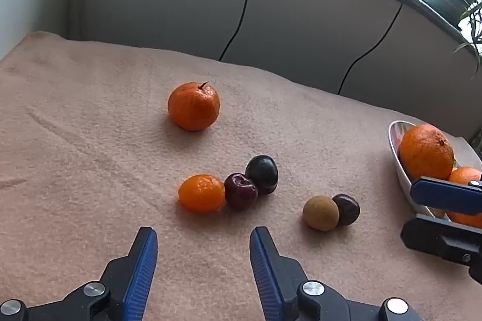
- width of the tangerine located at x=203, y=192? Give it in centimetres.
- around 2.8 centimetres
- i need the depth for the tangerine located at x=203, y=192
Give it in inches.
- around 6.7 inches
